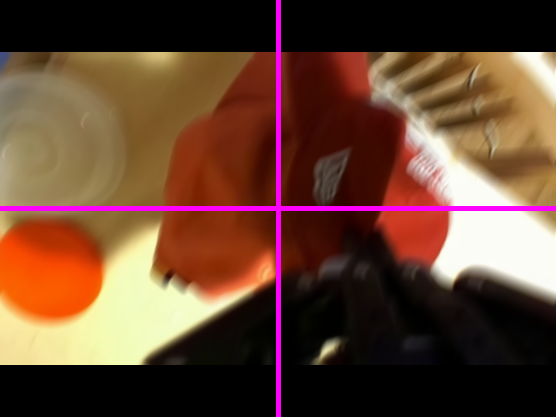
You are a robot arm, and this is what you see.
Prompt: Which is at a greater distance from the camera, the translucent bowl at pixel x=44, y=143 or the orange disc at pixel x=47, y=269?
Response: the orange disc

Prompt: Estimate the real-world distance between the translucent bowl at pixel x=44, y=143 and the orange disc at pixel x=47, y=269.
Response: 19.4 centimeters

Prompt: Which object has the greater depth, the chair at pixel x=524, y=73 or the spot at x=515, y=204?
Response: the spot at x=515, y=204

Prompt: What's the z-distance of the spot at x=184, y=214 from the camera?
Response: 29.1 centimeters

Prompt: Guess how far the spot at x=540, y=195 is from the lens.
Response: 139.4 centimeters

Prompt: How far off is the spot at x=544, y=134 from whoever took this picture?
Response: 50.2 centimeters

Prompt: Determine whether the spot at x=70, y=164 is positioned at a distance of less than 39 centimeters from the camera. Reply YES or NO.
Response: NO

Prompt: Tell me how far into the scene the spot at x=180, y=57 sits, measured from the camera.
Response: 53.7 centimeters

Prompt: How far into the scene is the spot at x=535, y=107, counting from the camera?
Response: 47.8 centimeters

